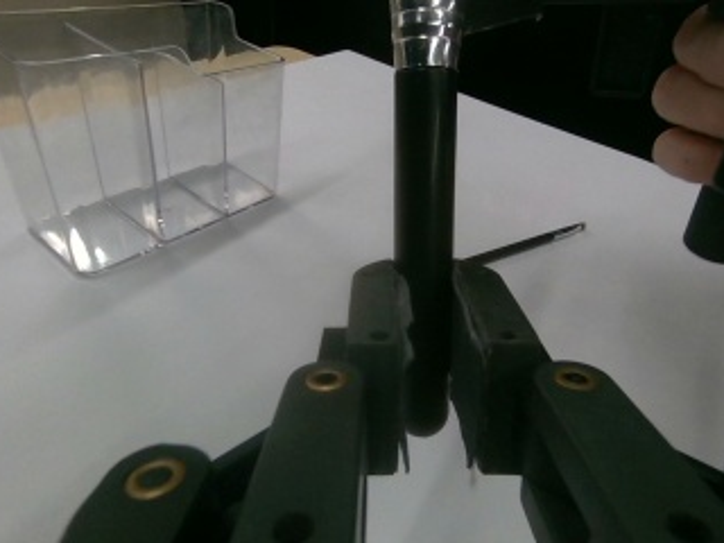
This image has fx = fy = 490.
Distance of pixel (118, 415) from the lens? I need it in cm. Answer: 18.4 cm.
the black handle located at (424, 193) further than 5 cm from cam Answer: Yes.
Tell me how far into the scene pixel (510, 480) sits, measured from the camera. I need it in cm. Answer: 18.5 cm.
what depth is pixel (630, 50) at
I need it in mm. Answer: 155 mm.
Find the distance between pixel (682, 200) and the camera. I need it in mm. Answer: 401 mm.
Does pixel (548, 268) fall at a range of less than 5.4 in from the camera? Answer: No.
